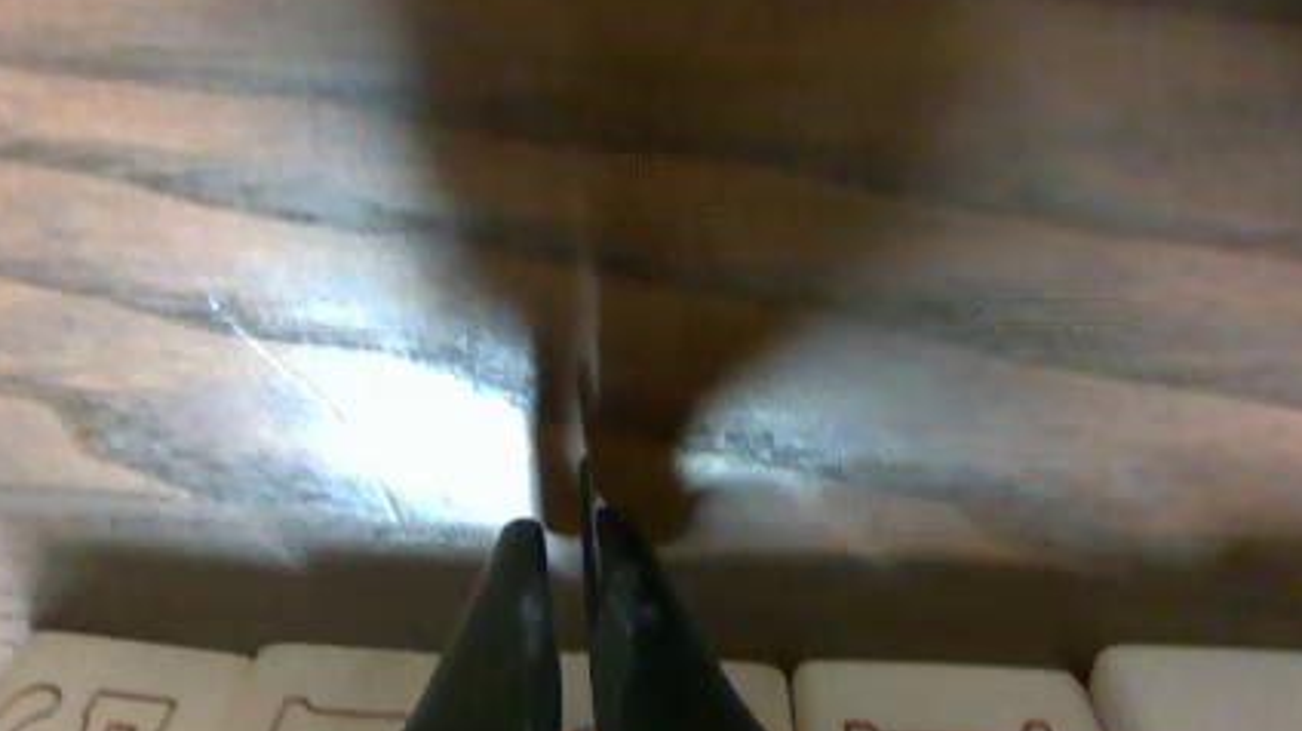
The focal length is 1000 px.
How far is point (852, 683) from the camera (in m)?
0.103
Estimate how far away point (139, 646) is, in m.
0.118
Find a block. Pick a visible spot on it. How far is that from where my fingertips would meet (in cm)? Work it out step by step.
Where the fingertips would meet: at (540, 600), depth ≈ 9.5 cm
Block: at (959, 729), depth ≈ 9.7 cm
Forward = object depth − fingertip depth = 9.7 − 9.5 = 0.2 cm
Right of the fingertips ≈ 4.1 cm
Down from the fingertips ≈ 1.4 cm
Total distance = √(forward² + right² + down²) = √(0.2² + 4.1² + 1.4²) = 4.3 cm
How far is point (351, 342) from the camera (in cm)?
9.6
